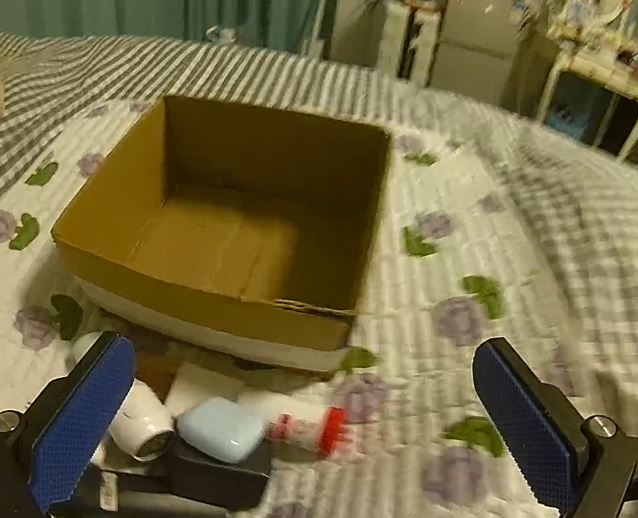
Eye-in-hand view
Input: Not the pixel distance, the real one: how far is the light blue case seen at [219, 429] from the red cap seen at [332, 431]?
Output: The 3D distance between the light blue case seen at [219, 429] and the red cap seen at [332, 431] comes to 8 cm.
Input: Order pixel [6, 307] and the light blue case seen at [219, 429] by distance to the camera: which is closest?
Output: The nearer to the camera, of pixel [6, 307] and the light blue case seen at [219, 429], is the light blue case seen at [219, 429].
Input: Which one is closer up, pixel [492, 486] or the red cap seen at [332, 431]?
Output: Out of pixel [492, 486] and the red cap seen at [332, 431], closest to the camera is pixel [492, 486].
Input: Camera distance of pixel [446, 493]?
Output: Seen from the camera, pixel [446, 493] lies at a depth of 20 cm.
